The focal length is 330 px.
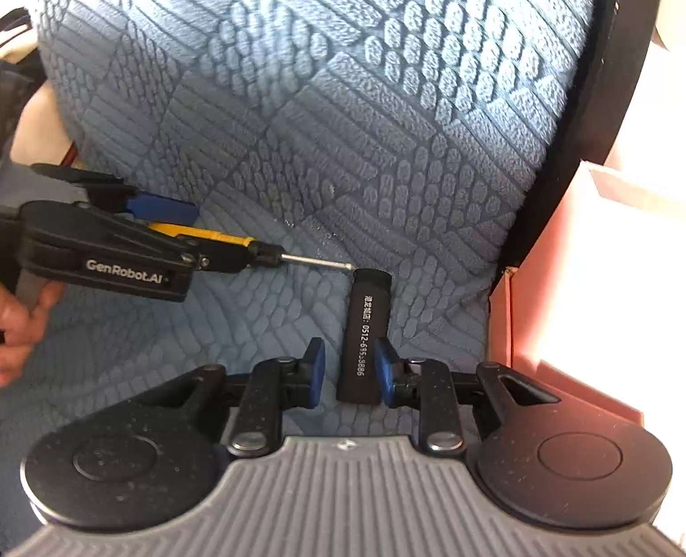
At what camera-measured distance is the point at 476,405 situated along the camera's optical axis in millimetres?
84

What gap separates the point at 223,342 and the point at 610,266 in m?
0.201

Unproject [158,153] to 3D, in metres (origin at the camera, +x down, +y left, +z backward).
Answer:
(-0.088, 0.132, -0.198)

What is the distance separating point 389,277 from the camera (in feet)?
0.639

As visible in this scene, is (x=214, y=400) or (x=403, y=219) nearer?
(x=214, y=400)

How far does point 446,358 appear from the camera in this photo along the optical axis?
0.589 feet

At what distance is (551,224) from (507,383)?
0.091 meters

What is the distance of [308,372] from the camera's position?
0.095m

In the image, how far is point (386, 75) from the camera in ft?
0.422

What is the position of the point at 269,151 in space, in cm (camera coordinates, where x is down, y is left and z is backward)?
(-7.5, 4.4, -18.3)

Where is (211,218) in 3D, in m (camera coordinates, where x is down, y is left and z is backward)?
(-0.043, 0.096, -0.224)

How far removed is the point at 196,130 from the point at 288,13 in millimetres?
99

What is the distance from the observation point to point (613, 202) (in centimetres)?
11.0

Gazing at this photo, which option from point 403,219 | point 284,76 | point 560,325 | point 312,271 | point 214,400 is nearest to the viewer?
point 214,400

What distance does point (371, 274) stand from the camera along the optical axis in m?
0.193

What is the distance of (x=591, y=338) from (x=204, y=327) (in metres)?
0.206

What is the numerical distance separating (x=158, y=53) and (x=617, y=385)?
25.6cm

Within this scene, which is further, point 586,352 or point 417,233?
point 417,233

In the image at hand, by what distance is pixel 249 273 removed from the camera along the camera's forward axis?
0.217m

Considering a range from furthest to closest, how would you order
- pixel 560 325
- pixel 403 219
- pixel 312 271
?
pixel 312 271
pixel 403 219
pixel 560 325

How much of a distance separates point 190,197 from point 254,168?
67 mm

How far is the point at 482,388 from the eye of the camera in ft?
0.264
